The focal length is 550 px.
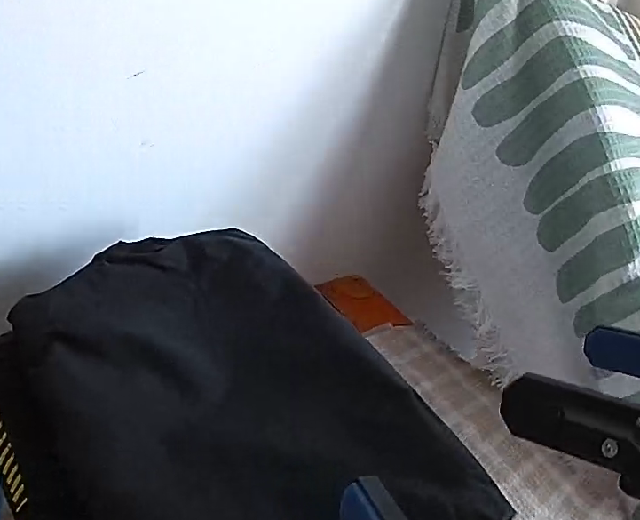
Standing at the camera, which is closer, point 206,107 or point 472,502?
point 472,502

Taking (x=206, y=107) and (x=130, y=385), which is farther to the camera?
(x=206, y=107)

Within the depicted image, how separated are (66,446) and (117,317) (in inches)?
3.55

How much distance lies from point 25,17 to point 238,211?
240 mm

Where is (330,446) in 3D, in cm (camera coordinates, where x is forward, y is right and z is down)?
(23.0, 0.7, 8.0)

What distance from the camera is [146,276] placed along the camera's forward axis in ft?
1.021

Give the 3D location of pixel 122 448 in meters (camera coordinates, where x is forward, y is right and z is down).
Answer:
(0.203, -0.079, 0.077)

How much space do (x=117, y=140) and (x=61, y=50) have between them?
0.079 metres

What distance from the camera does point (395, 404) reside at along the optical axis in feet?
0.838

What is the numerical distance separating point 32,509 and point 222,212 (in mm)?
290

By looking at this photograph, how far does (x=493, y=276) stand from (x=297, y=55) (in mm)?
262

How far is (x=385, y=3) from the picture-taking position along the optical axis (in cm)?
44.7

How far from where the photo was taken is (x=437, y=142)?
545 mm

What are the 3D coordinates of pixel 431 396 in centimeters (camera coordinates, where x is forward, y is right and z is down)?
(48.1, 10.5, 11.9)

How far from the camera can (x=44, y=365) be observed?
24.4 centimetres

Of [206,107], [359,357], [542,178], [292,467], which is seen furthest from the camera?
[542,178]

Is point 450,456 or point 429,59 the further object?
point 429,59

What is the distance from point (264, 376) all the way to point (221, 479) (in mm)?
61

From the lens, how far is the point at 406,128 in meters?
0.551

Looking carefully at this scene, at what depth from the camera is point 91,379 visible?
0.237m

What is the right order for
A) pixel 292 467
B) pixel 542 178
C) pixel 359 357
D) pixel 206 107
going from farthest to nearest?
pixel 542 178 → pixel 206 107 → pixel 359 357 → pixel 292 467

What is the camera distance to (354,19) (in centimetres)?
43.5

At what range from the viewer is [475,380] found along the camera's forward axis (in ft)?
1.695
